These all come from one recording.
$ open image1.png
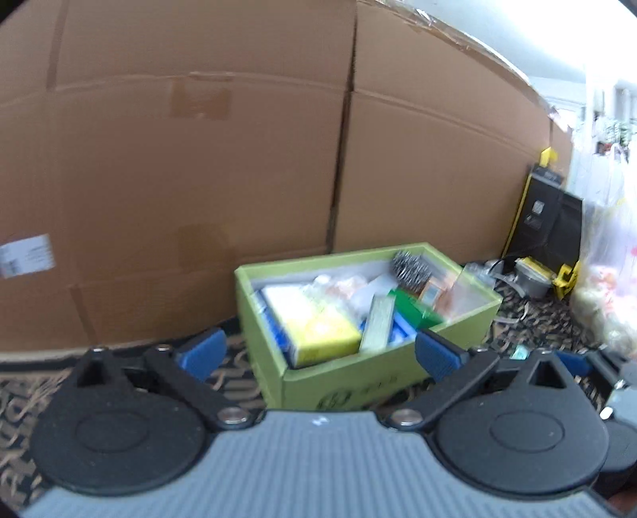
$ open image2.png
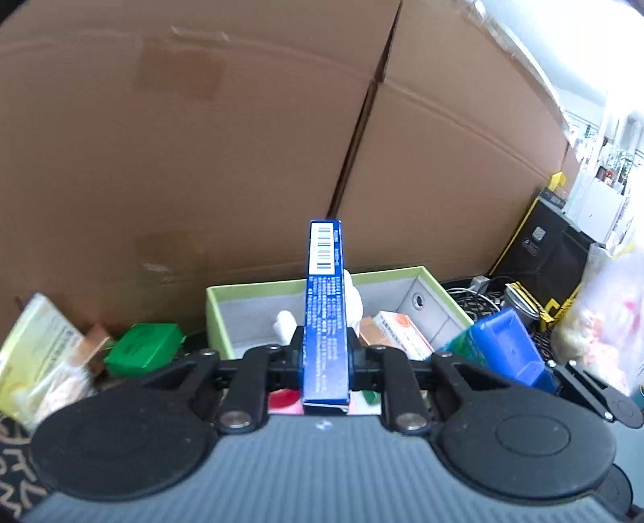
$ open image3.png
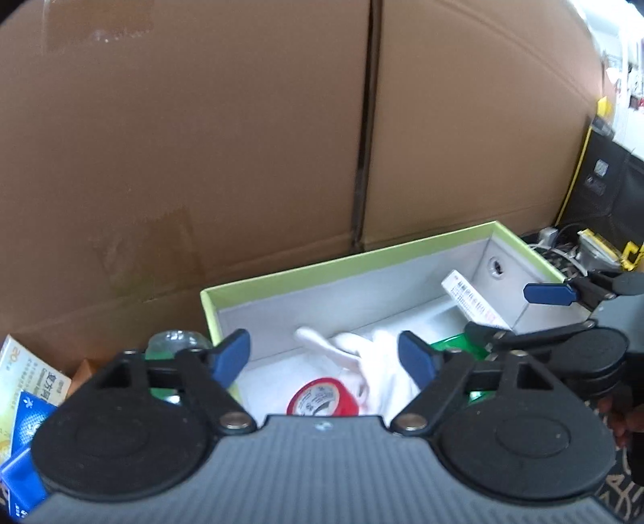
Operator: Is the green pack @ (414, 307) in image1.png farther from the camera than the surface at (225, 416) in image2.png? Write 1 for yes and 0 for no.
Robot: 1
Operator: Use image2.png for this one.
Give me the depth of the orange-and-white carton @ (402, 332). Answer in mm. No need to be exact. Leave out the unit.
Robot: 356
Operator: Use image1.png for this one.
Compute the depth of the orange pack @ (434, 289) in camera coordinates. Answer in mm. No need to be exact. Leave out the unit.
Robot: 328
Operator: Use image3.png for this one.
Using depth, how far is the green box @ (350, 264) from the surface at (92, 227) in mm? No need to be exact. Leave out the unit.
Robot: 171
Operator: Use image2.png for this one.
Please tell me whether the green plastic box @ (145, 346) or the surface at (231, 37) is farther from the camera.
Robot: green plastic box @ (145, 346)
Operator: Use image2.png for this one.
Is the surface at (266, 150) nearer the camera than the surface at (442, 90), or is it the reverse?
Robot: surface at (266, 150)
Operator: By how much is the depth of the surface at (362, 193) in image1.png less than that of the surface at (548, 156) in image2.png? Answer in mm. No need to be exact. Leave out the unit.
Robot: 106
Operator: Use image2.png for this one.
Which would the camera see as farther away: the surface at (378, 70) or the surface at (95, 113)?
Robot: surface at (378, 70)
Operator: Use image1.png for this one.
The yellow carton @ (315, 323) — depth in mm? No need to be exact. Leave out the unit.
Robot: 281
